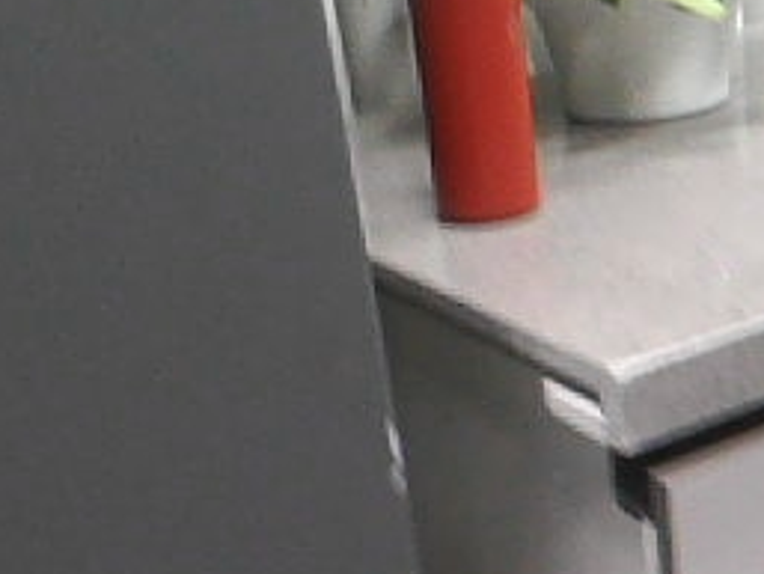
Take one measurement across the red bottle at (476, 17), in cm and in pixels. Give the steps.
True span ≈ 7.0 cm
Opposite edges: (413, 27), (522, 11)
Span in the image = √((522 - 413)² + (27 - 11)²) = 110 px
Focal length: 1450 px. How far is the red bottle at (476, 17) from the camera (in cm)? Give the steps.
Depth = focal length · true span / span in the image = 1450 · 7.0 / 110 = 92.3 cm
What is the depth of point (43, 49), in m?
0.474
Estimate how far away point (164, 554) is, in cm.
55.3
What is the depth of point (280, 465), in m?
0.572
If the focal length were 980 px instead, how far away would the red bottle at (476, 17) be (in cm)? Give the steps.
Depth = focal length · true span / span in the image = 980 · 7.0 / 110 = 62.4 cm
